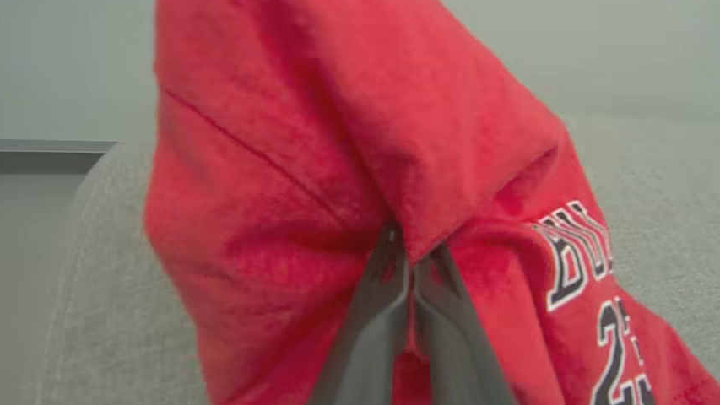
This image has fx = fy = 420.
Query: How much further from the camera does the spot at (x=13, y=34) appear to be than the spot at (x=141, y=320)? Answer in inches.
Result: The spot at (x=13, y=34) sits 10.4 inches further back.
Query: Compare the depth of the spot at (x=74, y=31) and the spot at (x=556, y=32). Which is farther?
Result: The spot at (x=556, y=32) is further away.
Query: Find the depth of the spot at (x=711, y=205). Answer in inches.
Result: About 8.9 inches from the camera.
Query: Compare the depth of the spot at (x=632, y=146) and the spot at (x=687, y=72); which is closer to the camera?
Result: The spot at (x=632, y=146).
Query: The spot at (x=74, y=31) is how far from the spot at (x=687, y=72)? Answer in inches.
Result: I get 33.4 inches.
